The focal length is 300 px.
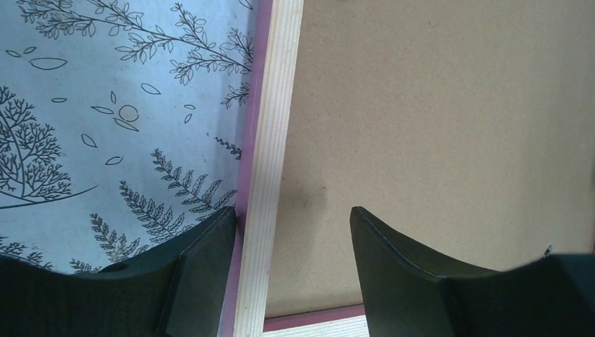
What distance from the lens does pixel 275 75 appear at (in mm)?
141

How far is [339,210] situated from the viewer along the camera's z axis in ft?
0.59

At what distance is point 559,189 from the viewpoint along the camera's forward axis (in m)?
0.29

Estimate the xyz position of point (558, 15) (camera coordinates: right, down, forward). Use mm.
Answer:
(226, -136, 261)

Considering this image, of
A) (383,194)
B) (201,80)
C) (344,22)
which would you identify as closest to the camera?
(201,80)

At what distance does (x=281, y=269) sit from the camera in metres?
0.17

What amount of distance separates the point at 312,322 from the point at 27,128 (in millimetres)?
161

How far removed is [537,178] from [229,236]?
0.29m

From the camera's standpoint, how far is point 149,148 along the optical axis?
0.445ft

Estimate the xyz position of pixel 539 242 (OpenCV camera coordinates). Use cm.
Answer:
(23.4, 6.9, 29.0)

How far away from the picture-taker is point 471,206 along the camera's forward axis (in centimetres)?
23.6

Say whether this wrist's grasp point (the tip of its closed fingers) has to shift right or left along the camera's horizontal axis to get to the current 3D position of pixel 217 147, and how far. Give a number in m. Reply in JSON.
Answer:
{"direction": "left", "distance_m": 0.038}

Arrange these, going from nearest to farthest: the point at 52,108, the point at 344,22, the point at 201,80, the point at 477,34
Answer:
the point at 52,108 → the point at 201,80 → the point at 344,22 → the point at 477,34

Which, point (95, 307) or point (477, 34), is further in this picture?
point (477, 34)

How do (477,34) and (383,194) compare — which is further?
(477,34)

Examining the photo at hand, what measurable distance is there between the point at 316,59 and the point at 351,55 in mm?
23

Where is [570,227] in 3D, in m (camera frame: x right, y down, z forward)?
(0.287, 0.058, 0.315)

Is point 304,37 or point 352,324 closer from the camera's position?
point 304,37

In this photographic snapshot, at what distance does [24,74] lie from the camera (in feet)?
0.37

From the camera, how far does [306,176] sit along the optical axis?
0.556ft

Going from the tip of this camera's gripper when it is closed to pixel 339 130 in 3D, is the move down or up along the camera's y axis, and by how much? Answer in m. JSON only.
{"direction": "up", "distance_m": 0.042}

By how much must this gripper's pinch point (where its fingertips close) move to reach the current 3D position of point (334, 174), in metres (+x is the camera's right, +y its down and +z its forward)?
(0.023, -0.017, 0.027)

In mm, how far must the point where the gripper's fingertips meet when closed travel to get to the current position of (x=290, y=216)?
20

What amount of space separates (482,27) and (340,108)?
139mm

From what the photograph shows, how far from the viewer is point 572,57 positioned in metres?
0.28

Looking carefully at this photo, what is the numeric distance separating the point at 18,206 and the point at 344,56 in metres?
0.17

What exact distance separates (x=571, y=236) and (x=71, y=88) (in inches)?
17.40
